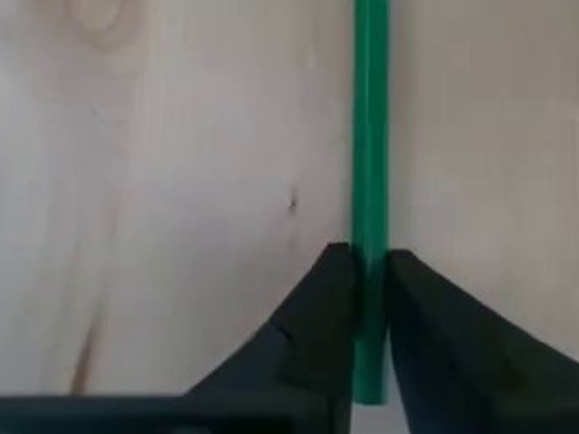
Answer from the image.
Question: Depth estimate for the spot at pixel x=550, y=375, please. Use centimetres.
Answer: Depth: 6.3 centimetres.

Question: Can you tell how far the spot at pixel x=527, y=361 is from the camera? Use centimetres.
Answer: Maybe 6.5 centimetres.

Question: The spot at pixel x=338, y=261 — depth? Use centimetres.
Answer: Roughly 10.3 centimetres.

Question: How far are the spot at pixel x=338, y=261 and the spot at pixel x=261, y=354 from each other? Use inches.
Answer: I get 1.5 inches.

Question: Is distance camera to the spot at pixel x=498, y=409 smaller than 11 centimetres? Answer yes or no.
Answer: Yes

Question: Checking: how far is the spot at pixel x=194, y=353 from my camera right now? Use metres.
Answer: The depth is 0.109 metres.

